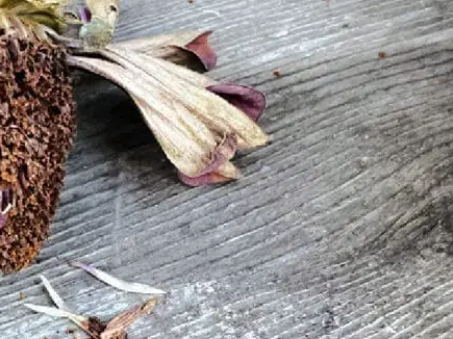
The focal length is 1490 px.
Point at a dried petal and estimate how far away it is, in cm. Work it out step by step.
Position in the image: (180, 112)
Opposite edges: (101, 50), (233, 167)
Span in pixels = sqrt((233 - 101)^2 + (167 - 50)^2) = 176 px
Actual span ≈ 2.2 cm
Depth = focal length * actual span / span in pixels = 1490 * 2.2 / 176 = 18.6 cm
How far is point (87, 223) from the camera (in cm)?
18.8
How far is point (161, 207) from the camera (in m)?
0.189
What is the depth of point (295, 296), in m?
0.181
